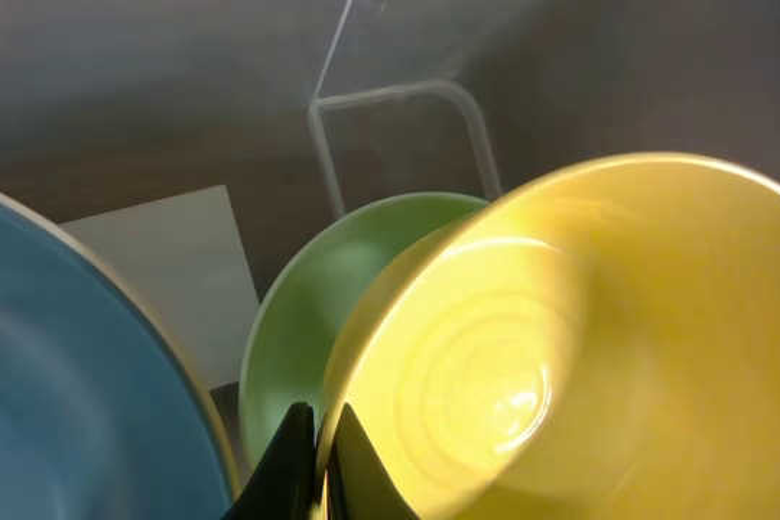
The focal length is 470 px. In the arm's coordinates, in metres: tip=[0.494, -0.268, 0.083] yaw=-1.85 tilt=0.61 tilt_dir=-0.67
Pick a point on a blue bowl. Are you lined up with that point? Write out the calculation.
Blue bowl: at (39, 418)
Spot straight below the gripper: (264, 371)
Offset right in the image ≈ -0.069 m
Offset up in the image ≈ -0.009 m
Image right, in the arm's axes = (cos(yaw), sin(yaw)) = (cos(-1.85), sin(-1.85)) = (-0.276, -0.961)
Image up, in the arm's axes = (-sin(yaw), cos(yaw)) = (0.961, -0.276)
Move = offset right · image right + offset up · image up = -0.069 · (-0.276, -0.961) + (-0.009) · (0.961, -0.276) = (0.010, 0.069) m
New position = tip + move = (0.494, -0.268) + (0.010, 0.069) = (0.504, -0.199) m
Distance to move = √(0.010² + 0.069²) = 0.070 m
Lined up (within 0.02 m)? 0.070 ≥ 0.02, so no
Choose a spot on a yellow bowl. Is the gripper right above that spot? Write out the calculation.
Yellow bowl: at (556, 369)
Spot straight below the gripper: (264, 371)
Offset right in the image ≈ 0.072 m
Offset up in the image ≈ 0.008 m
Image right, in the arm's axes = (cos(yaw), sin(yaw)) = (cos(-1.85), sin(-1.85)) = (-0.276, -0.961)
Image up, in the arm's axes = (-sin(yaw), cos(yaw)) = (0.961, -0.276)
Move = offset right · image right + offset up · image up = 0.072 · (-0.276, -0.961) + 0.008 · (0.961, -0.276) = (-0.012, -0.071) m
New position = tip + move = (0.494, -0.268) + (-0.012, -0.071) = (0.482, -0.339) m
Distance to move = √((-0.012)² + (-0.071)²) = 0.072 m
Lined up (within 0.02 m)? 0.072 ≥ 0.02, so no
